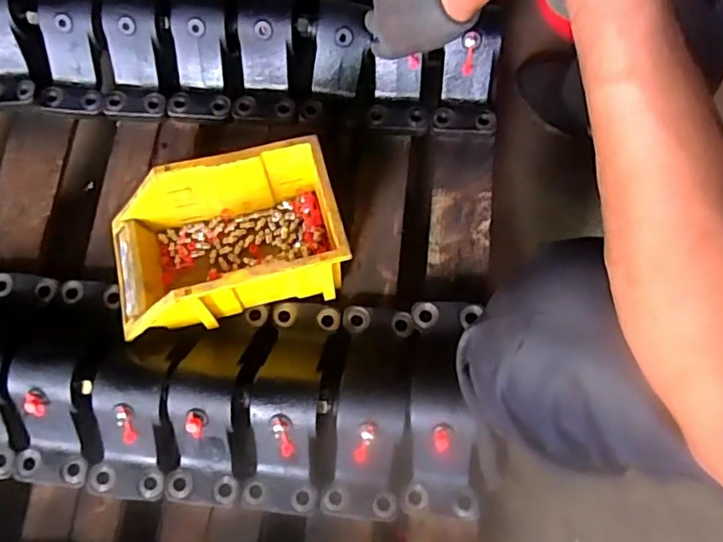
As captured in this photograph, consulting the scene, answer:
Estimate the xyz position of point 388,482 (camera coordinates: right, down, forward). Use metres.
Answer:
(0.028, 0.221, 0.631)

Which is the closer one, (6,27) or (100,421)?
(100,421)

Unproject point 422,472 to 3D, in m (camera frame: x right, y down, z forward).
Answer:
(0.062, 0.206, 0.617)

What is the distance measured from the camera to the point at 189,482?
0.643m

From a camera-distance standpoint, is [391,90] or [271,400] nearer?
[271,400]

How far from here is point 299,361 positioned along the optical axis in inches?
25.10

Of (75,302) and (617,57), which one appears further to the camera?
(75,302)

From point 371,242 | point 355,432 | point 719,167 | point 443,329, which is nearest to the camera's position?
point 719,167

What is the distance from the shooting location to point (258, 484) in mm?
634

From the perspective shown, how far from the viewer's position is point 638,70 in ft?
0.897

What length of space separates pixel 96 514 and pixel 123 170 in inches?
16.02

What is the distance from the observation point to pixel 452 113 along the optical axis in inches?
29.27

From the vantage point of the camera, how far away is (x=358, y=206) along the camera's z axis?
29.68 inches

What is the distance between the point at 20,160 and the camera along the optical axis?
0.753 meters

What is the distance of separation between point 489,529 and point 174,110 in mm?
663

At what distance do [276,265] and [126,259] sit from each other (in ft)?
0.638

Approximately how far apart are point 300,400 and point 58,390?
0.811 feet

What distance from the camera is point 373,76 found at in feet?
2.447

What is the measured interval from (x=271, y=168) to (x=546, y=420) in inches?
16.31

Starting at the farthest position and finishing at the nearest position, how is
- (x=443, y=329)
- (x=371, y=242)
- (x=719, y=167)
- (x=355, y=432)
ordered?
(x=371, y=242), (x=443, y=329), (x=355, y=432), (x=719, y=167)

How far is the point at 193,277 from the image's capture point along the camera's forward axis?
694 millimetres

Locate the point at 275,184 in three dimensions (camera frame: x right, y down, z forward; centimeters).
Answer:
(-9.9, -9.9, 69.0)

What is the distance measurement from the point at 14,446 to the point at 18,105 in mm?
432
